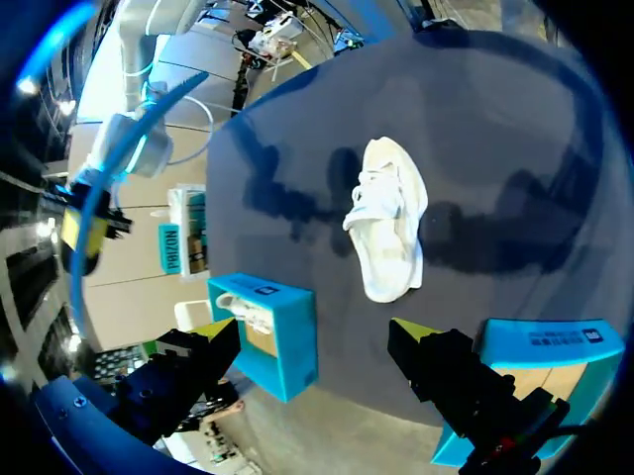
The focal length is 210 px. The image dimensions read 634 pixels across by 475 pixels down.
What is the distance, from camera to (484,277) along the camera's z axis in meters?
0.274

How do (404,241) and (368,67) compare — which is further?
(368,67)

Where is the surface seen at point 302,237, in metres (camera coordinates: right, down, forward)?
(-0.032, -0.014, 0.532)

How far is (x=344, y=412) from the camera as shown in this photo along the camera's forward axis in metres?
1.487

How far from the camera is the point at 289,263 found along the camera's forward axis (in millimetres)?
569

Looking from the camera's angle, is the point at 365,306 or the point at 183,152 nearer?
the point at 365,306

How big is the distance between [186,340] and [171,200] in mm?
1820

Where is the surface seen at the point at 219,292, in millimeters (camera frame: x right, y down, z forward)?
(-332, 173, 660)

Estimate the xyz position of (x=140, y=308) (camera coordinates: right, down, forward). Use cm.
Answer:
(-196.7, 73.9, 165.3)

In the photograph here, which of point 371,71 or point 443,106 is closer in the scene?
point 443,106

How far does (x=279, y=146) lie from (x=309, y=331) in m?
0.518

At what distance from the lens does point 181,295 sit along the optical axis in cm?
207.9

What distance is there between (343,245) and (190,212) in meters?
1.777

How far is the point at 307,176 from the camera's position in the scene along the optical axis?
503 mm

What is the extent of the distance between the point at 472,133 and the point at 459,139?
0.102ft

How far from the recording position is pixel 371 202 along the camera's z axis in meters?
0.261

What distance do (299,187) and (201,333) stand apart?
1.581 feet

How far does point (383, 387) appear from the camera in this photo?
1.349 feet

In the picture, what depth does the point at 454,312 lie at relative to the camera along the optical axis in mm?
313

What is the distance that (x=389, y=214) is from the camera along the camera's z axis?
0.781ft

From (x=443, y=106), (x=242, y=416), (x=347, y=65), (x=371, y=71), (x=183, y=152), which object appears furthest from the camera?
(x=242, y=416)

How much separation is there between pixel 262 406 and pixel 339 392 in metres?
3.076

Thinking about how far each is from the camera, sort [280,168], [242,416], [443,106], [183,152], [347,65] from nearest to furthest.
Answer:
[443,106] < [347,65] < [280,168] < [183,152] < [242,416]
